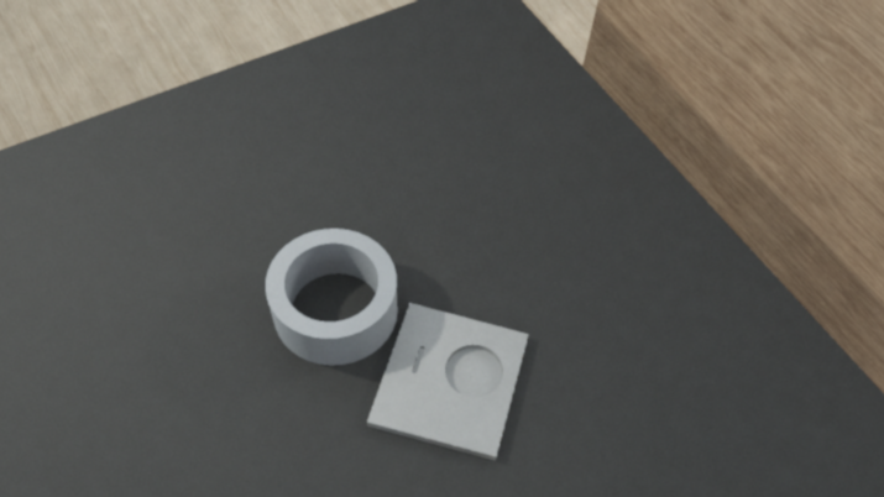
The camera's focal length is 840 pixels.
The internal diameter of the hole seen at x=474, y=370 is 4.9 centimetres.
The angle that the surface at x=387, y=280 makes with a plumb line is 90°.
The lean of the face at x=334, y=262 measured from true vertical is 0°.
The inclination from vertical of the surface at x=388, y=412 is 90°.
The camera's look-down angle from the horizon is 56°.
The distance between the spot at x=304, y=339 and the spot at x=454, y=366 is 12.6 centimetres.
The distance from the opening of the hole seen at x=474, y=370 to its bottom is 0.7 centimetres.
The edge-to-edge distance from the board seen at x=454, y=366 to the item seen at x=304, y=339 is 0.7 centimetres.
